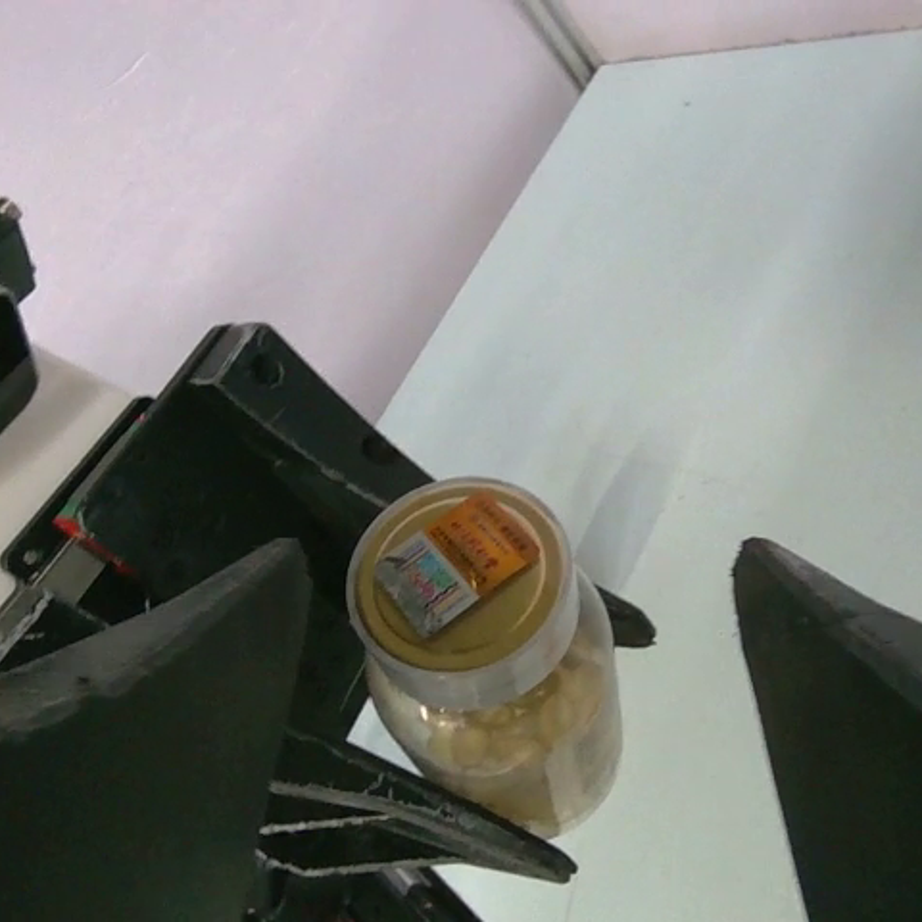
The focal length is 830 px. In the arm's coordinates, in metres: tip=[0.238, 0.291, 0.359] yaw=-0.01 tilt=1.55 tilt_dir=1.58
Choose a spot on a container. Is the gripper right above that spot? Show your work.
Container: at (473, 604)
Going straight down, the gripper lands at: (520, 559)
Offset right in the picture ≈ -0.004 m
Offset up in the picture ≈ -0.012 m
Picture right, in the arm's axes = (cos(yaw), sin(yaw)) = (cos(-0.01), sin(-0.01)) = (1.000, -0.010)
Picture up, in the arm's axes = (-sin(yaw), cos(yaw)) = (0.010, 1.000)
Move = offset right × picture right + offset up × picture up = -0.004 × (1.000, -0.010) + (-0.012) × (0.010, 1.000) = (-0.004, -0.012) m
New position = tip + move = (0.238, 0.291) + (-0.004, -0.012) = (0.234, 0.279) m
Distance to move = √((-0.004)² + (-0.012)²) = 0.013 m
Lined up (within 0.02 m)? 0.013 < 0.02, so yes
